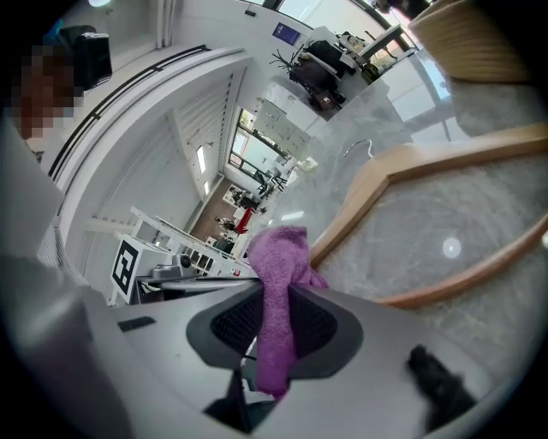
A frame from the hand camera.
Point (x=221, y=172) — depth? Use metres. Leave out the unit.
5.19
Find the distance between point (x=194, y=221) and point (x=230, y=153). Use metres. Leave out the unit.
3.09
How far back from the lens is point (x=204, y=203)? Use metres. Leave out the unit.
4.80
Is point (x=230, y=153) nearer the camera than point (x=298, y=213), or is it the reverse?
point (x=298, y=213)
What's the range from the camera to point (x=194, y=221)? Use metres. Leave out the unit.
4.64
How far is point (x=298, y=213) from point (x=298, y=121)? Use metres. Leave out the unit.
2.79
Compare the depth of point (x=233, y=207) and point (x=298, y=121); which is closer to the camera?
point (x=298, y=121)
